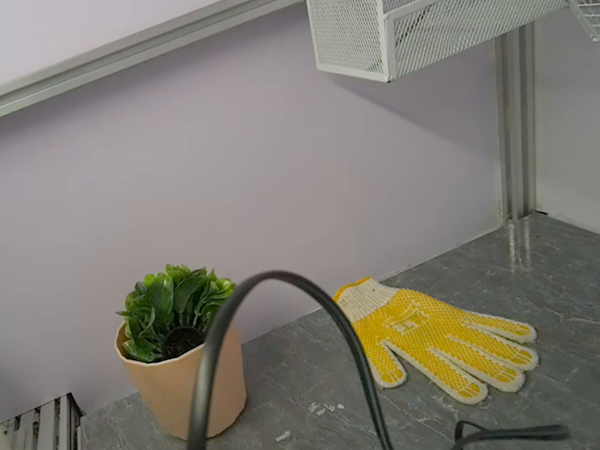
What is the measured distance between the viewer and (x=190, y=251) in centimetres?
62.5

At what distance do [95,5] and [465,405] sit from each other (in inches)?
21.38

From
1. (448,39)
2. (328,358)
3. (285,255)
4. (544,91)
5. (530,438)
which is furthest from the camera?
(544,91)

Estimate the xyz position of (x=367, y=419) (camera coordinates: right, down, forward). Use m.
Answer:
(0.063, 0.187, 0.512)

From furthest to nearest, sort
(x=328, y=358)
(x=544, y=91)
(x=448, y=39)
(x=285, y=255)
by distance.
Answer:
(x=544, y=91) → (x=285, y=255) → (x=328, y=358) → (x=448, y=39)

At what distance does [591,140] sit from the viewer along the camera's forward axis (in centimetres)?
71.4

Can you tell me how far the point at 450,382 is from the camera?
532 mm

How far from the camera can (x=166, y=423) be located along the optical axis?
50.3cm

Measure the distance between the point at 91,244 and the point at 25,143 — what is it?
0.142 meters

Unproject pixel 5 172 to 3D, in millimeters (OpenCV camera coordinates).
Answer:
(-342, -59, 494)

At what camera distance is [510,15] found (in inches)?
20.95

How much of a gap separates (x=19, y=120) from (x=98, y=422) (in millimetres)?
365

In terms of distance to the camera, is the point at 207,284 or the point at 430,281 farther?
the point at 430,281

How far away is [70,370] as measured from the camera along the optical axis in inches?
23.61

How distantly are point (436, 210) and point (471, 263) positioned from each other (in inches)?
4.01

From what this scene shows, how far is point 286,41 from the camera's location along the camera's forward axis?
60.4 centimetres

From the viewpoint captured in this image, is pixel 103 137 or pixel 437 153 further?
pixel 437 153

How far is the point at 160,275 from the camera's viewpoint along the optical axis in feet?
1.587

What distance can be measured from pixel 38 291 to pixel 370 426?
418 millimetres

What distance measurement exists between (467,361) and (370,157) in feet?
0.926

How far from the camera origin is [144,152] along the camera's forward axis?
0.562 m

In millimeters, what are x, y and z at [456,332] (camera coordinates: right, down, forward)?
(166, 115, 592)

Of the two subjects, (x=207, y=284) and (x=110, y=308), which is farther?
(x=110, y=308)
